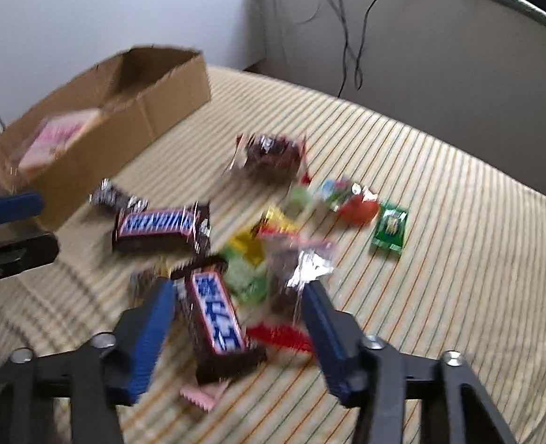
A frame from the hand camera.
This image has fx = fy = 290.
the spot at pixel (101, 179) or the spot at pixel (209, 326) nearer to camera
The spot at pixel (209, 326) is closest.

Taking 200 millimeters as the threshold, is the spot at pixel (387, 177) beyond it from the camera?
Yes.

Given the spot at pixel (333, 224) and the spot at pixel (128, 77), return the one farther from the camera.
The farther one is the spot at pixel (128, 77).

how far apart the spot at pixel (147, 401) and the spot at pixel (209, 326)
Somewhere around 66 millimeters.

